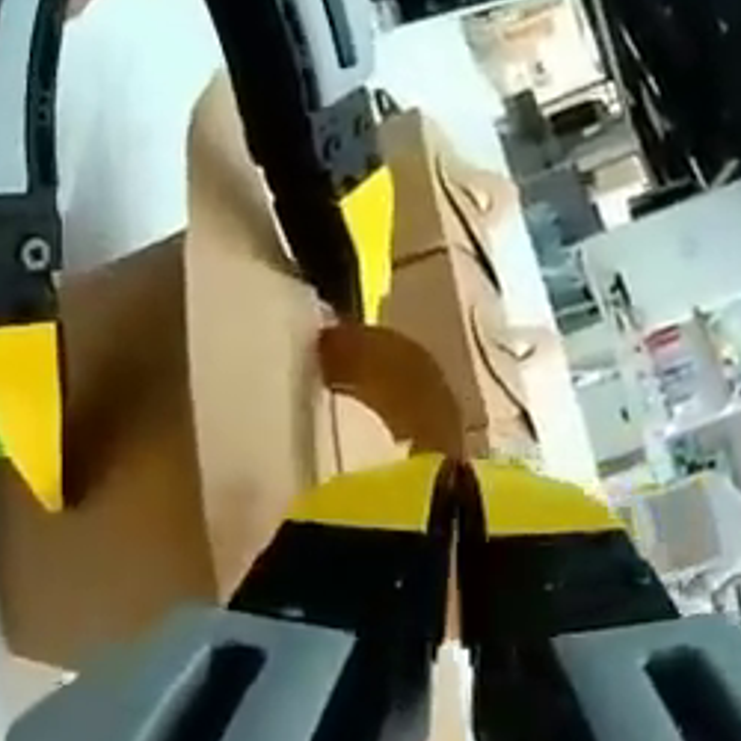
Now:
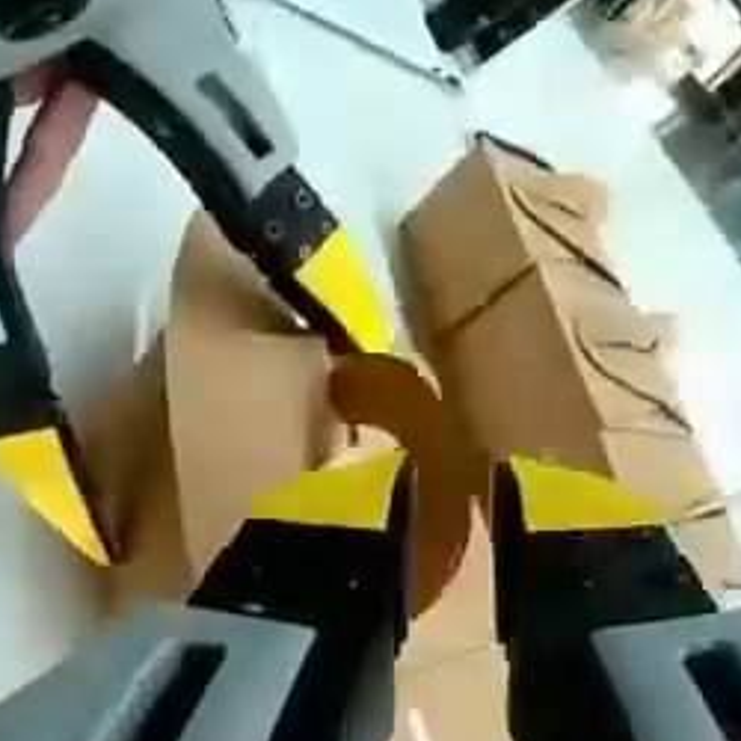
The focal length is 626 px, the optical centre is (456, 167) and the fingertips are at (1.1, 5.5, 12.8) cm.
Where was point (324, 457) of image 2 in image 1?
[309, 426]
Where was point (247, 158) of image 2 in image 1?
[332, 63]
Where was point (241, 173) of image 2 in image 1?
[322, 78]
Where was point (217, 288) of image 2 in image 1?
[228, 196]
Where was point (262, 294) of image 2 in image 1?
[266, 214]
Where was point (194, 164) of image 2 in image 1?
[261, 48]
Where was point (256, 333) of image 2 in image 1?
[262, 262]
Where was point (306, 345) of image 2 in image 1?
[299, 287]
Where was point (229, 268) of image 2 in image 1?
[241, 174]
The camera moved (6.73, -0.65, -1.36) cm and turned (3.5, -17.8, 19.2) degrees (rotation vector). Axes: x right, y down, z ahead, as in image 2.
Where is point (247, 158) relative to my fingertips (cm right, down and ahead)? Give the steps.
Match in image 1: (332, 63)
Lens distortion: small
With the camera's turn undone = (332, 63) rotated by (-3.5, 17.8, -19.2) degrees = (505, 116)
Shift in x = 505 - 247 = 258 px
Pixels from centre = 505 - 456 = 49 px
Depth = (focal length * move right - pixels from centre * move ahead) / shift = (626 * 6.73 - 49 * (-1.36)) / 258 = (4212.98 - (-66.64)) / 258 = 4279.62 / 258 = 16.6 cm
Right of the camera ≈ -5.8 cm
Down from the camera ≈ -0.3 cm
Offset = (right, down, depth) - fingertips = (-5.8, -0.3, 16.6) - (1.1, 5.5, 12.8) = (-6.9, -5.8, 3.8) cm
Between the fingers? no
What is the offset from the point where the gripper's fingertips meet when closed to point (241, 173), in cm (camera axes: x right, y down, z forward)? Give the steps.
Match in image 1: (322, 78)
Lens distortion: small
With the camera's turn undone = (322, 78) rotated by (-3.5, 17.8, -19.2) degrees = (500, 133)
Shift in x = 500 - 241 = 259 px
Pixels from centre = 500 - 456 = 44 px
Depth = (focal length * move right - pixels from centre * move ahead) / shift = (626 * 6.73 - 44 * (-1.36)) / 259 = (4212.98 - (-59.84)) / 259 = 4272.82 / 259 = 16.5 cm
Right of the camera ≈ -5.9 cm
Down from the camera ≈ 0.2 cm
Offset = (right, down, depth) - fingertips = (-5.9, 0.2, 16.5) - (1.1, 5.5, 12.8) = (-7.0, -5.3, 3.7) cm
Between the fingers? no
